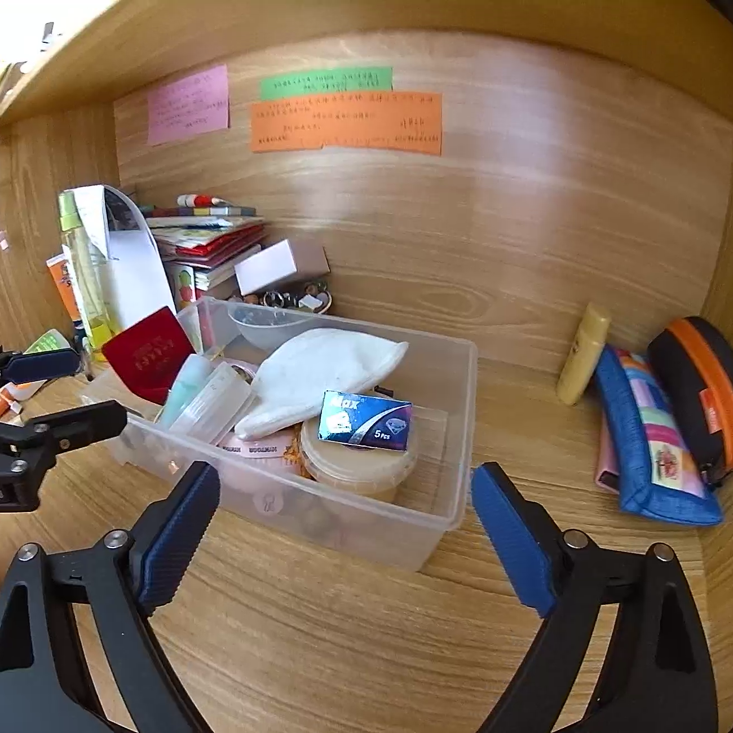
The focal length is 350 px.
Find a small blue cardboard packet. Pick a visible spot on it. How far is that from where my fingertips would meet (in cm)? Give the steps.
Where the fingertips would meet: at (346, 470), depth ≈ 12.9 cm
Small blue cardboard packet: at (365, 420), depth ≈ 18.2 cm
Ahead = object depth - fingertip depth = 18.2 - 12.9 = 5.3 cm
Right of the fingertips ≈ 1.0 cm
Down from the fingertips ≈ -1.2 cm
Distance = sqrt(ahead^2 + right^2 + down^2) = sqrt(5.3^2 + 1.0^2 + (-1.2)^2) = 5.5 cm
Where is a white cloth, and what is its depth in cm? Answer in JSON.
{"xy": [315, 371], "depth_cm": 21.3}
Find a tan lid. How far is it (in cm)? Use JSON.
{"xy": [354, 457], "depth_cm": 18.0}
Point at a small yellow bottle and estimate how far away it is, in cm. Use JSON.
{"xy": [582, 352], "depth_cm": 26.6}
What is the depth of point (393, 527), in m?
0.152
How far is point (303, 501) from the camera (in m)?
0.164
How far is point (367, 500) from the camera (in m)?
0.149
